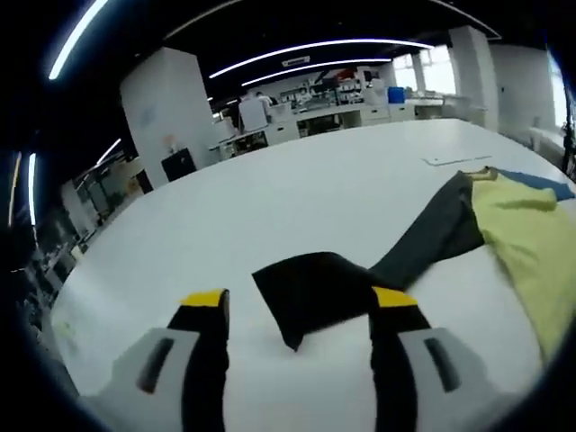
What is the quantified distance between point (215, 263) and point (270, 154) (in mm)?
620

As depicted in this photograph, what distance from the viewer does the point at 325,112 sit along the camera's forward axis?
2207 mm

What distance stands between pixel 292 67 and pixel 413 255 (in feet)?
22.160

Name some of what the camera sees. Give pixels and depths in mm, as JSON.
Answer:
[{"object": "dark sleeve", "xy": [319, 288], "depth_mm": 149}, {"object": "white tabletop", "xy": [297, 198], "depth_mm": 402}]

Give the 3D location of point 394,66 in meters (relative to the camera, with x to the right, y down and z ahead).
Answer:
(3.327, -4.975, 4.386)

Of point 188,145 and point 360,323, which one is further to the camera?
point 188,145

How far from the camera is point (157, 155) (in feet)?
6.366

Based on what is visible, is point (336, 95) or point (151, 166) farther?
point (336, 95)

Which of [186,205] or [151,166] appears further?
[151,166]

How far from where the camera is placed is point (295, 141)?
906mm

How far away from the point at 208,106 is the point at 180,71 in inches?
32.09

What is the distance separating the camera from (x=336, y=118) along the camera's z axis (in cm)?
295.9

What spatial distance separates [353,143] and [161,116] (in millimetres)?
2442

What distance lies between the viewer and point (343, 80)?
201.11 inches

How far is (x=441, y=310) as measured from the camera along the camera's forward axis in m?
0.132

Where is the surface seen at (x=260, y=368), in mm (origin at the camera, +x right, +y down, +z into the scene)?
(-35, 152, 137)

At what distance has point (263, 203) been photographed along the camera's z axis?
42.0 centimetres

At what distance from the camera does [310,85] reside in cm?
534.1
